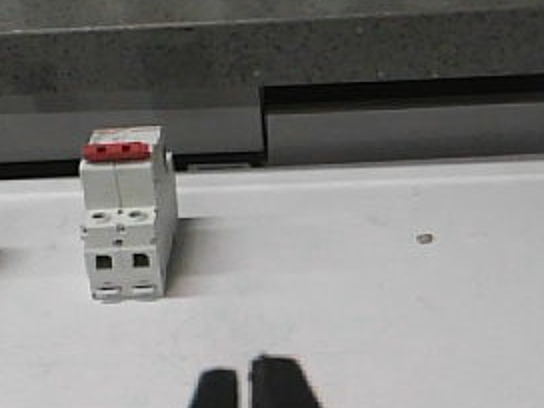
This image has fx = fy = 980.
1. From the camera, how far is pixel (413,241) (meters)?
0.513m
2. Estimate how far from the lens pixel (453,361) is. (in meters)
0.423m
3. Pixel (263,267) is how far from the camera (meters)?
0.498m
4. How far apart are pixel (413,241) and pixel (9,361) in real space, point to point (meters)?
0.210m
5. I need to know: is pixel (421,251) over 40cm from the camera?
yes
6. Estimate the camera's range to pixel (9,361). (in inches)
17.3in
